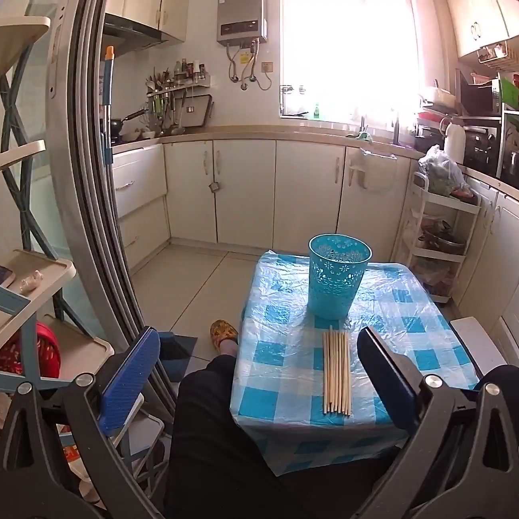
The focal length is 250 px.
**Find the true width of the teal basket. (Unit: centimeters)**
Maybe 10.8 cm.

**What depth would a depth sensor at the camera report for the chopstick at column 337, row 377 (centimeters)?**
Estimated at 38.0 cm.

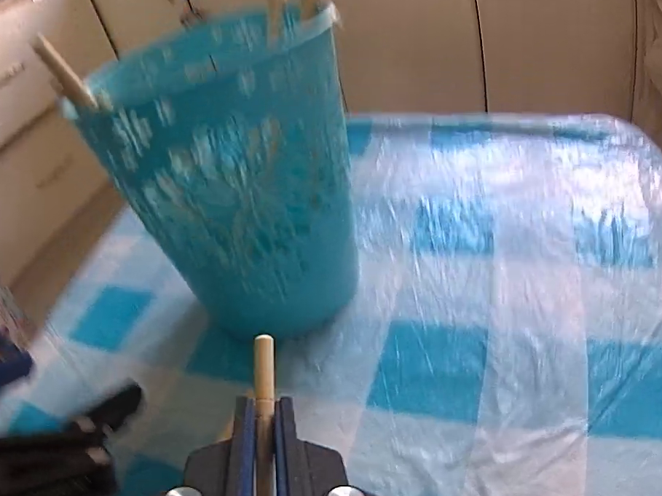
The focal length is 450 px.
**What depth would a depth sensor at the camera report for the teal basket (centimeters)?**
Estimated at 15.4 cm.

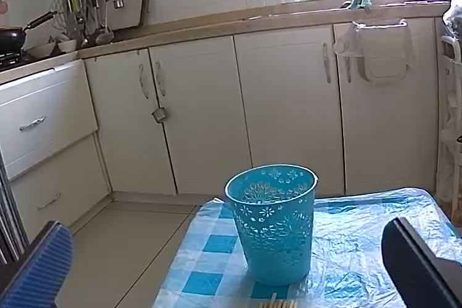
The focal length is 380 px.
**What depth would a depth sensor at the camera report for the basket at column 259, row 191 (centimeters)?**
Estimated at 60.2 cm.

